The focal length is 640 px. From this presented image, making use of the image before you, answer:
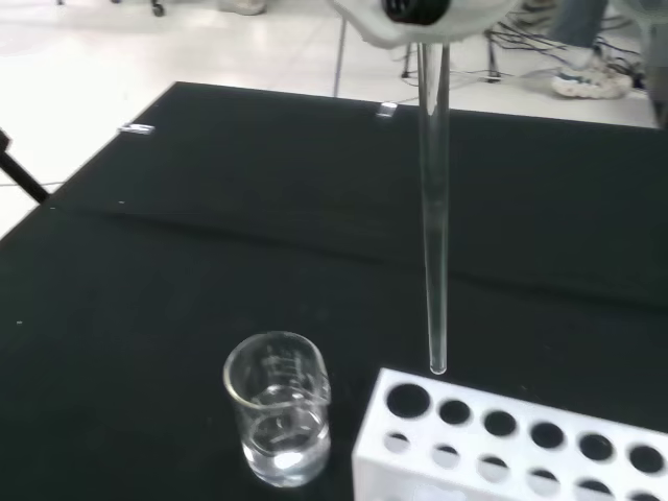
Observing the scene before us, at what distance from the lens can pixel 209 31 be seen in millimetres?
3096

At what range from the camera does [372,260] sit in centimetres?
65.8

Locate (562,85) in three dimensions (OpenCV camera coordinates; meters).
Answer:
(0.874, -0.649, 2.500)

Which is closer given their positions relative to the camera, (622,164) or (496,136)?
(622,164)

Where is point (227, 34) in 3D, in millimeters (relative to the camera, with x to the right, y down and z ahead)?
(-526, -1037, 3064)

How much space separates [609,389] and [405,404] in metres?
0.205

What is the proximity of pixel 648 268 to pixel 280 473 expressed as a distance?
1.350 ft

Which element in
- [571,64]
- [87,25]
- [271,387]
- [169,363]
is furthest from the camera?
[87,25]

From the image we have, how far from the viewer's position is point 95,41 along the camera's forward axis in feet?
10.028

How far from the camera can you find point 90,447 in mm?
507

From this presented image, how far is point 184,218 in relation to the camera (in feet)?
2.386

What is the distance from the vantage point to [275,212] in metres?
0.729

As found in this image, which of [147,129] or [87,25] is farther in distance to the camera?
[87,25]

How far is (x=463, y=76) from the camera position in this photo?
2665 millimetres

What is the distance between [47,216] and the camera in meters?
0.743

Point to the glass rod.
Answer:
(434, 209)

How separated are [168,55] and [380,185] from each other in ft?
7.963

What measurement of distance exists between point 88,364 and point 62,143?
2000mm
